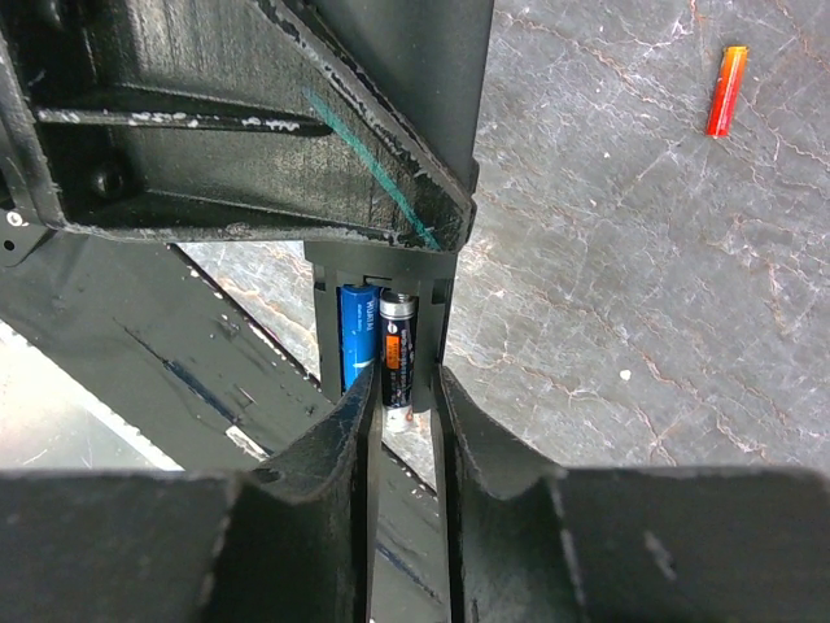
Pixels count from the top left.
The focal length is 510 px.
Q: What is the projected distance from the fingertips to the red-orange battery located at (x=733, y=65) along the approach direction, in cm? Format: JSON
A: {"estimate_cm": 17.5}
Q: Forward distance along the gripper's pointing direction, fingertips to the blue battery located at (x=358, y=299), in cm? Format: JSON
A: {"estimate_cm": 0.6}
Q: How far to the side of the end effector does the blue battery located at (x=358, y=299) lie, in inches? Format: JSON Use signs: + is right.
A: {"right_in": -0.5}
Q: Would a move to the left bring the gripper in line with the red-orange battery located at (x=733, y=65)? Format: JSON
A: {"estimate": false}
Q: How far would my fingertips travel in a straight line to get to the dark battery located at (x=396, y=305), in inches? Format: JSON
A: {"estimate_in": 1.0}
